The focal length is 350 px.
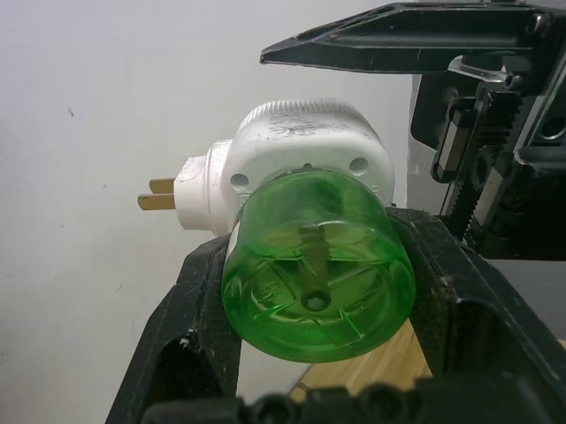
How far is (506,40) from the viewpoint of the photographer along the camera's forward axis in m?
0.085

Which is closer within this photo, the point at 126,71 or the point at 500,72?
the point at 500,72

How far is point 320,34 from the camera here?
0.288 ft

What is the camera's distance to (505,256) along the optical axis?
0.101 meters

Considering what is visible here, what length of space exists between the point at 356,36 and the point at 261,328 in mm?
75

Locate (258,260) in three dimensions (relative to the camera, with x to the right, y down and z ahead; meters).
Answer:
(-0.006, 0.010, 0.071)

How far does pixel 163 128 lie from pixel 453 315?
0.714 feet

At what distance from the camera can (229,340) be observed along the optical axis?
7.9 centimetres

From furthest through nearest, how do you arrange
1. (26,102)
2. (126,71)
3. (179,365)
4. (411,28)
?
(126,71) → (26,102) → (411,28) → (179,365)

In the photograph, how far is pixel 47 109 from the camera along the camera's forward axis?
0.568ft

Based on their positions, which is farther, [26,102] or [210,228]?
[26,102]

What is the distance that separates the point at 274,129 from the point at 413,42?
0.137 feet

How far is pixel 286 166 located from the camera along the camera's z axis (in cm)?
9.5

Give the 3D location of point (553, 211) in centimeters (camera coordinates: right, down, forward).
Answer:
(6.9, 0.0, 9.0)

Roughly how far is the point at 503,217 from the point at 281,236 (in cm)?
6.6

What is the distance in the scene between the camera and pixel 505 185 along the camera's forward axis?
92mm

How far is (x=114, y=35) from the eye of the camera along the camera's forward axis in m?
0.198

